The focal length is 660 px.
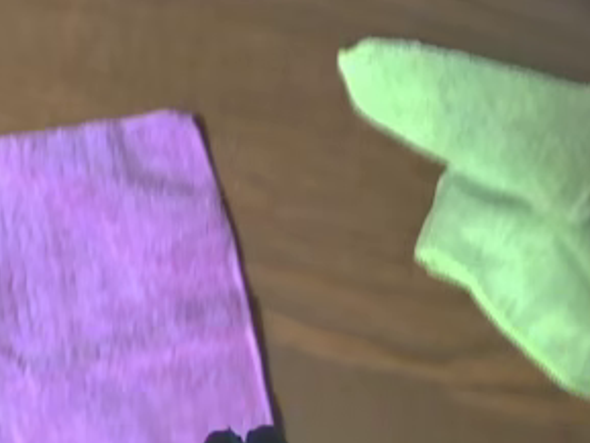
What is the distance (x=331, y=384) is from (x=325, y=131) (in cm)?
15.0

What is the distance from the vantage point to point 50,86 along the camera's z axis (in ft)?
1.330

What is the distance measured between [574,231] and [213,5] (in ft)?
0.838

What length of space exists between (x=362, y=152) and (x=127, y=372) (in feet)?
0.622

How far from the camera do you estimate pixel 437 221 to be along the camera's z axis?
380 mm

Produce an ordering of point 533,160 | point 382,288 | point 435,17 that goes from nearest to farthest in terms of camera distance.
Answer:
point 533,160 → point 382,288 → point 435,17

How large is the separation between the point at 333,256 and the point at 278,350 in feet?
0.207

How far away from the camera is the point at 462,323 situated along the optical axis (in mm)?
387

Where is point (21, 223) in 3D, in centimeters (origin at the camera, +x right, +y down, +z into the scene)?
(-16.3, 0.1, 38.1)

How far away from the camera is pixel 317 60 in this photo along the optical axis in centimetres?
42.0

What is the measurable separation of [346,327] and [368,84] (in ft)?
0.466

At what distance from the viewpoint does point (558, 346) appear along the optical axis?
378 mm

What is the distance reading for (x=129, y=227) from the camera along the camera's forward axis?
386 millimetres

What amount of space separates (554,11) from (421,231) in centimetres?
17.5

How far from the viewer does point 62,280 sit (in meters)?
0.375

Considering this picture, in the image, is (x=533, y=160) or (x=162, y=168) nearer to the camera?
(x=533, y=160)

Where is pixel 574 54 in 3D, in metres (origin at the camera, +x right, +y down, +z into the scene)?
(0.173, -0.104, 0.430)

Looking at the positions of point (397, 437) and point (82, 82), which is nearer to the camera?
point (397, 437)

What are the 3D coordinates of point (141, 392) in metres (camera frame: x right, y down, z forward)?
(-0.086, 0.096, 0.364)

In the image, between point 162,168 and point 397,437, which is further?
point 162,168

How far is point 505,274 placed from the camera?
378 mm

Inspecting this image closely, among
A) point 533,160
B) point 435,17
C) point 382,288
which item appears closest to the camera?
point 533,160

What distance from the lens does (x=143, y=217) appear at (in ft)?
1.272
